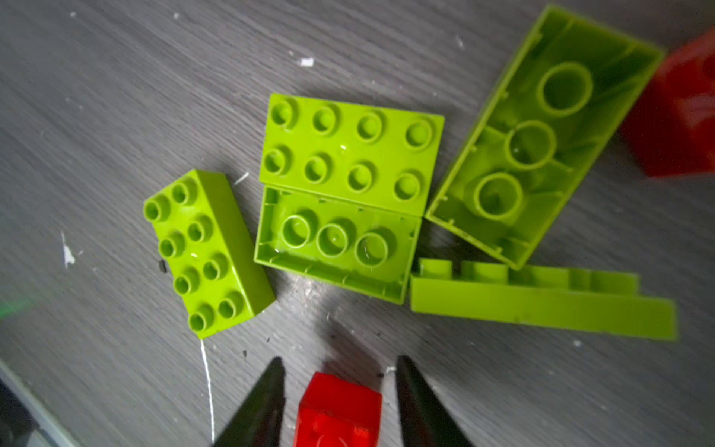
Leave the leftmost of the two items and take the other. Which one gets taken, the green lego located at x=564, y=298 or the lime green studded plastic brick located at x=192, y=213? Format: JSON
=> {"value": "the green lego"}
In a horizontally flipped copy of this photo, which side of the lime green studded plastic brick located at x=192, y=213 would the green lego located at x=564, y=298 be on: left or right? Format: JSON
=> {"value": "left"}
